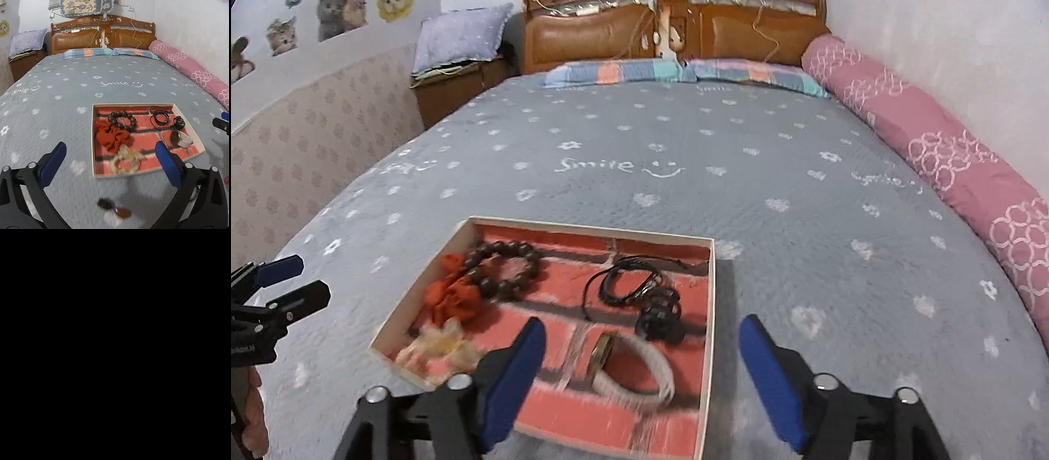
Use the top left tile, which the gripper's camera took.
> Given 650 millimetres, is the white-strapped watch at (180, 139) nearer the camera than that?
Yes.
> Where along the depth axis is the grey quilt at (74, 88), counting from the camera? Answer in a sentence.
In camera coordinates, the grey quilt at (74, 88) has a depth of 522 millimetres.
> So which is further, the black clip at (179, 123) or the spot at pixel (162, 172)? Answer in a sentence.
Looking at the black clip at (179, 123) and the spot at pixel (162, 172), the one further back is the black clip at (179, 123).
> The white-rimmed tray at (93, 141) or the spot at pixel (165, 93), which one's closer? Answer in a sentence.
Depth-wise, of the spot at pixel (165, 93) and the white-rimmed tray at (93, 141), the nearer is the white-rimmed tray at (93, 141).
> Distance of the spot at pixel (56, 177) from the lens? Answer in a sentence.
Looking through the camera, the spot at pixel (56, 177) is about 198 millimetres away.
